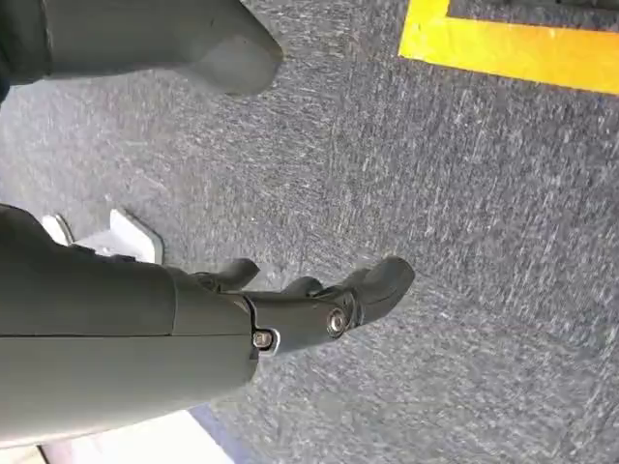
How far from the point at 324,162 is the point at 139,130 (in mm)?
665

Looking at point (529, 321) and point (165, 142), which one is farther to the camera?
point (165, 142)

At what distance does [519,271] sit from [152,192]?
0.96 meters

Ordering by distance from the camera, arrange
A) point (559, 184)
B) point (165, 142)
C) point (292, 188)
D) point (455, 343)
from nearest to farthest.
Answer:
1. point (559, 184)
2. point (455, 343)
3. point (292, 188)
4. point (165, 142)

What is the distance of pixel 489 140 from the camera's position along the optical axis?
1.826 ft

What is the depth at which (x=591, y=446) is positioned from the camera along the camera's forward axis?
0.56 metres

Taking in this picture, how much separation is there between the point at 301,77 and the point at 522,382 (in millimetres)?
599

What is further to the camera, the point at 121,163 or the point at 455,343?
the point at 121,163

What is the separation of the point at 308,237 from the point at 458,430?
0.42 meters

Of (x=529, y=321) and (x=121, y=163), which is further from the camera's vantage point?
(x=121, y=163)

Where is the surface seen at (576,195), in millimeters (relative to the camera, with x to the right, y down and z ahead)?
(318, -43, 505)

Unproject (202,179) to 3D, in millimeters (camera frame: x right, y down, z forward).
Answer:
(-257, -127, 1000)

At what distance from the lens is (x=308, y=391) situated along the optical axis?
897mm

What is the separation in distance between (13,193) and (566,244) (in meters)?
2.49

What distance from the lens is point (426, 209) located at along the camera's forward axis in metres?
0.64

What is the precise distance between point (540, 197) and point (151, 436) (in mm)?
1440

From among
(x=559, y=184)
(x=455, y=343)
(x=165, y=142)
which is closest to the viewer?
(x=559, y=184)

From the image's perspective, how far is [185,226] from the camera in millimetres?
1092

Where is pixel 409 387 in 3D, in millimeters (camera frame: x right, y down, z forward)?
(172, 269, 725)

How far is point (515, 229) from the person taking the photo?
55.9cm

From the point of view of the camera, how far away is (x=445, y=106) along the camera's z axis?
0.59 meters

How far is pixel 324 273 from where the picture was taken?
2.615 feet

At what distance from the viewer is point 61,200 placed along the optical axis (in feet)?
5.53
